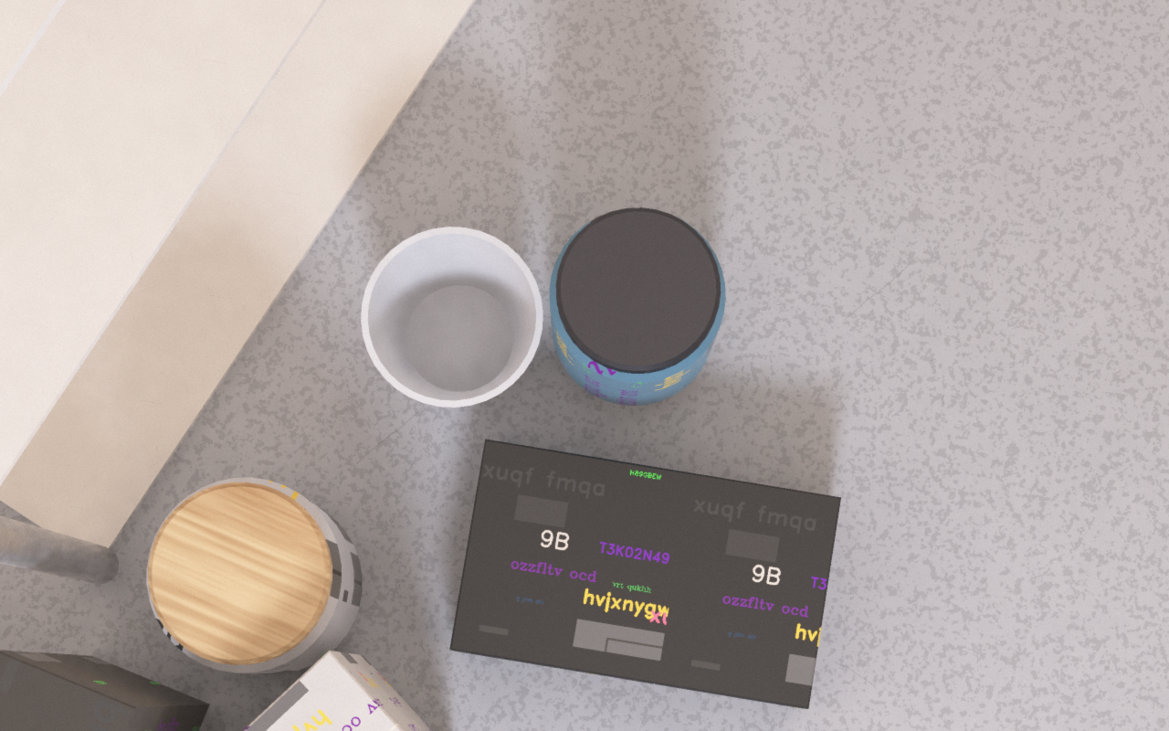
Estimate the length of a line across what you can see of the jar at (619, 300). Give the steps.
True size ≈ 7.6 cm
Endpoints: (551, 278), (716, 333)
Apparent size = √((716 − 551)² + (333 − 278)²) = 174 px
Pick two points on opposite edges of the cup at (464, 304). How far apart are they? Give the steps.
True size ≈ 8.0 cm
Endpoints: (388, 381), (516, 253)
Apparent size = √((516 − 388)² + (381 − 253)²) = 181 px
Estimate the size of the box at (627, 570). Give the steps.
True size ≈ 16.1 cm
Endpoints: (467, 544), (824, 603)
Apparent size = √((824 − 467)² + (603 − 544)²) = 362 px
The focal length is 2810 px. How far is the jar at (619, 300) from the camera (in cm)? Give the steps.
Distance from the camera = focal length × true size / apparent size = 2810 × 7.6 / 174 = 122.7 cm
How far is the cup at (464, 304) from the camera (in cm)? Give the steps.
Distance from the camera = focal length × true size / apparent size = 2810 × 8.0 / 181 = 124.2 cm
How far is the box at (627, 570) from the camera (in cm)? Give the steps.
Distance from the camera = focal length × true size / apparent size = 2810 × 16.1 / 362 = 125.0 cm
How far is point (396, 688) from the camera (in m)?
1.31
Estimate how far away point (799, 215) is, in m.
1.33
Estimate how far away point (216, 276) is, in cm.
132.2
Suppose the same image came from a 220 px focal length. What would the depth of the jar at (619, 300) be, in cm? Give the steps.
Distance from the camera = focal length × true size / apparent size = 220 × 7.6 / 174 = 9.6 cm
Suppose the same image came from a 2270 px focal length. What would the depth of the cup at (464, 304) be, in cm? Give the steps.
Distance from the camera = focal length × true size / apparent size = 2270 × 8.0 / 181 = 100.3 cm
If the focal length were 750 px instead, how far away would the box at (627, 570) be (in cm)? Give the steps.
Distance from the camera = focal length × true size / apparent size = 750 × 16.1 / 362 = 33.4 cm
